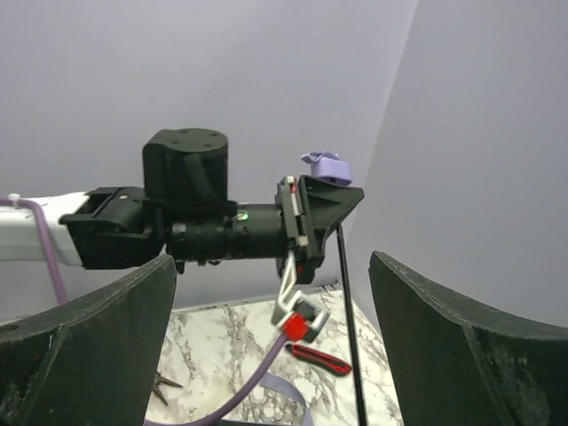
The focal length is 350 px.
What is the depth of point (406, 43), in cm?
77.1
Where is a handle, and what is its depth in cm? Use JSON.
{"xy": [327, 166], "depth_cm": 38.6}
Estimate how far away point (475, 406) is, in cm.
6.8
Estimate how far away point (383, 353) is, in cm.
87.6
